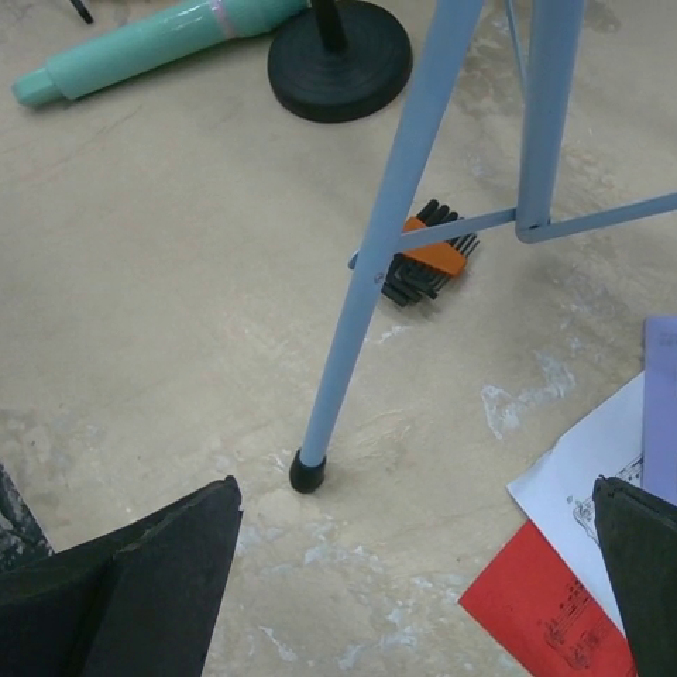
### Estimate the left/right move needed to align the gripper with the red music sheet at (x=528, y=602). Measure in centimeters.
right by 5.6

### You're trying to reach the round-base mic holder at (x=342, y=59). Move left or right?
left

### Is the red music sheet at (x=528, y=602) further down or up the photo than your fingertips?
down

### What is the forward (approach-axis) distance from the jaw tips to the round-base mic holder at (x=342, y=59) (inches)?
15.2

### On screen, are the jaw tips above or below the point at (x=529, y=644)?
above

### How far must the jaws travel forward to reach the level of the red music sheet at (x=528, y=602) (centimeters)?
6.1

